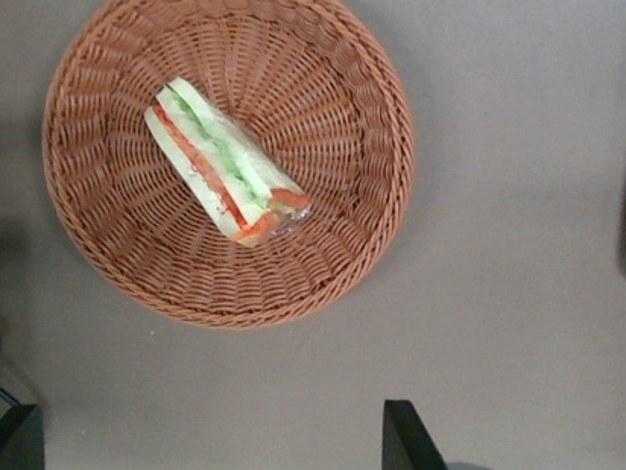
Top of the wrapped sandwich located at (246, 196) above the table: 125 millimeters
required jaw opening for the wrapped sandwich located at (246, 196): 60 millimeters
